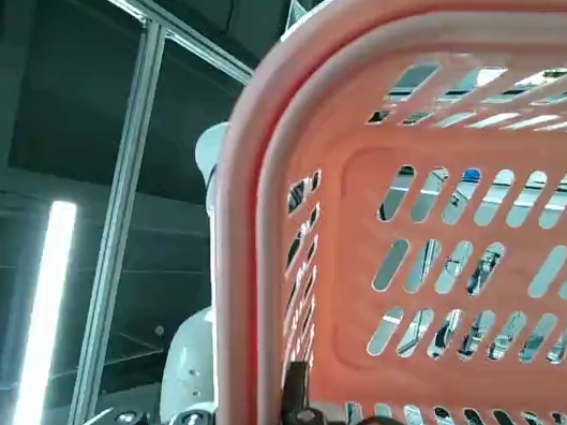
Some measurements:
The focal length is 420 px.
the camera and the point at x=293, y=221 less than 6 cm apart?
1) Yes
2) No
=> 2
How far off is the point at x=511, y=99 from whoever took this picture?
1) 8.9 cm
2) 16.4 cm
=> 2
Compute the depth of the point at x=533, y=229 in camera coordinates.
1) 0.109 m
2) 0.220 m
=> 2
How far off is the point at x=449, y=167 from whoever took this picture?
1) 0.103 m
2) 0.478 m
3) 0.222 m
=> 3
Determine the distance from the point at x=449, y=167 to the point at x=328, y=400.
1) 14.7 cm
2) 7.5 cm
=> 1
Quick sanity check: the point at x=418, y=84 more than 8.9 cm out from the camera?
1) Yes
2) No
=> 1
